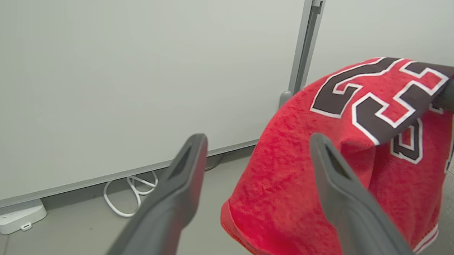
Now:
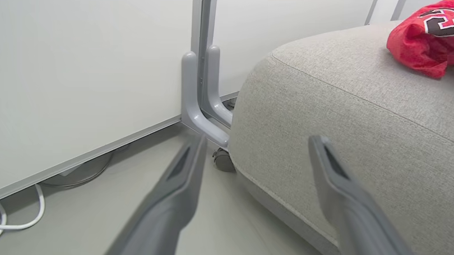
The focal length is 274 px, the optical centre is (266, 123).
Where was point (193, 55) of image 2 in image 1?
[289, 93]
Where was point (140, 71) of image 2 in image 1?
[252, 101]
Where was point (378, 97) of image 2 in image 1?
hidden
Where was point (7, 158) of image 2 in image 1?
[168, 144]
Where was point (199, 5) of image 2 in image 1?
[299, 59]
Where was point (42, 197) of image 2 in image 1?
hidden
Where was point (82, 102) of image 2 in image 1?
[214, 117]
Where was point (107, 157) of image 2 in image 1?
[219, 157]
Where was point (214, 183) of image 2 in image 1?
hidden
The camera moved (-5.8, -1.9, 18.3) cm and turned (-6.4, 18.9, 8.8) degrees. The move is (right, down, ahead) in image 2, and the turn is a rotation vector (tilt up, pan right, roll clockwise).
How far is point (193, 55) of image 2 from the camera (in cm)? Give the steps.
In image 1: (289, 93)
Lens distortion: small
Without the rotation = (289, 93) rotated by (6.4, -18.9, -8.8) degrees = (189, 64)
Disparity in y = 64 − 55 = 9 px, too small to triangulate
Depth by eye ≈ 62.5 cm
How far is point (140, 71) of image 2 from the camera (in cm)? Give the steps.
In image 1: (252, 101)
Lens distortion: small
Without the rotation = (252, 101) rotated by (6.4, -18.9, -8.8) degrees = (149, 77)
Disparity in x = 149 − 140 = 9 px, too small to triangulate
Depth by eye ≈ 54.2 cm
